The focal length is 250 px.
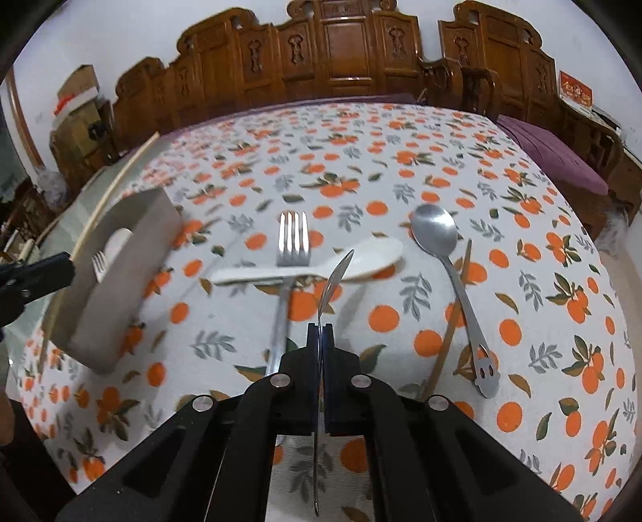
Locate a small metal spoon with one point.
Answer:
[335,281]

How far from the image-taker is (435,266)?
0.181 m

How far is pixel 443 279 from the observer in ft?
0.565

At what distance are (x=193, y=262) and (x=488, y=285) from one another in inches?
10.41

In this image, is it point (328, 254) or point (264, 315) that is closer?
point (264, 315)

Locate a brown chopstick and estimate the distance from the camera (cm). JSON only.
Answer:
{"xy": [451, 321], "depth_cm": 15.1}

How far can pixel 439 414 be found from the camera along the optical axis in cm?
5.8

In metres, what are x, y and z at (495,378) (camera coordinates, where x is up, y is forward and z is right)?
(-0.069, 0.119, 0.114)

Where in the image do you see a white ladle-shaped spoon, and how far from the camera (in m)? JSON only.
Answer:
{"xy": [353, 261], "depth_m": 0.181}

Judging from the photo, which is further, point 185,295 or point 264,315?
point 185,295

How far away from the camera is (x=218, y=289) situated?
19.5 centimetres

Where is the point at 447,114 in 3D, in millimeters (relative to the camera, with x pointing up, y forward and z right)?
(355, 421, 289)

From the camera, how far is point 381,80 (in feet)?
2.841

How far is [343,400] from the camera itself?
0.072 metres

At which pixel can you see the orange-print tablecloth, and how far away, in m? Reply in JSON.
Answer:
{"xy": [521, 281], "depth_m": 0.157}

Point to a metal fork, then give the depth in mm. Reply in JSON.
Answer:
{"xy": [293, 240], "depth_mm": 214}

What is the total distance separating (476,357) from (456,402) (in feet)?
0.111

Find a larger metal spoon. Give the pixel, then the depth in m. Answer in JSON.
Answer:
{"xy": [437, 233], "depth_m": 0.186}

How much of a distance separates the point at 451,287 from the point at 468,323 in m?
0.032

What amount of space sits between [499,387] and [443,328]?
59mm

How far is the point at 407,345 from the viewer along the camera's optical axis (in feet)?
0.480

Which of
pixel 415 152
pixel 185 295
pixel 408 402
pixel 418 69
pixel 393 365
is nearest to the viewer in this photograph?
pixel 408 402

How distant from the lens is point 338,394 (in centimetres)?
7.5
